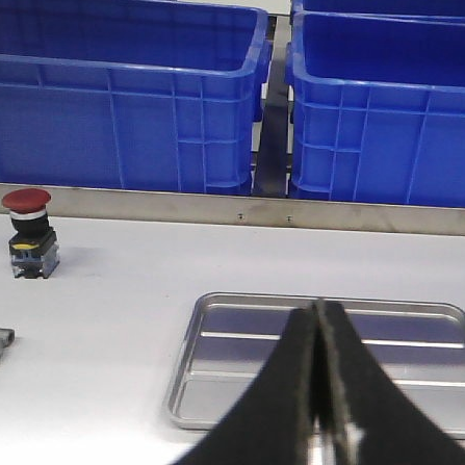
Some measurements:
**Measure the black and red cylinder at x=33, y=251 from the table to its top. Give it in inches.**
~3.0 inches.

